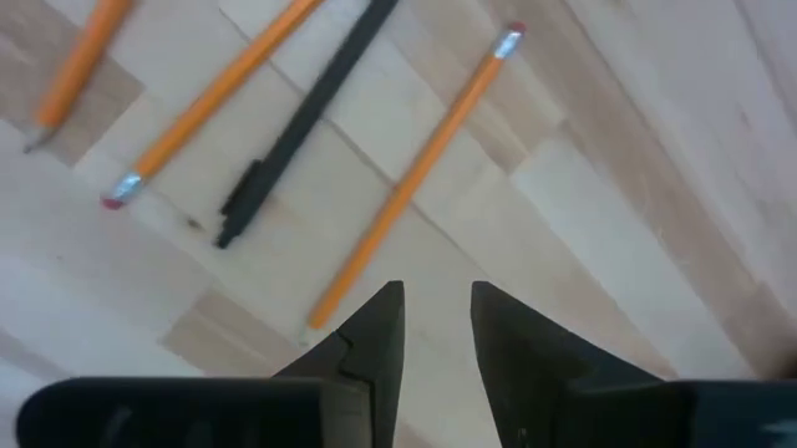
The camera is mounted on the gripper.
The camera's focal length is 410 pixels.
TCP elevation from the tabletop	10 centimeters
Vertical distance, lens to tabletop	19 centimeters
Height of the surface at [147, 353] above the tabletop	0 centimeters
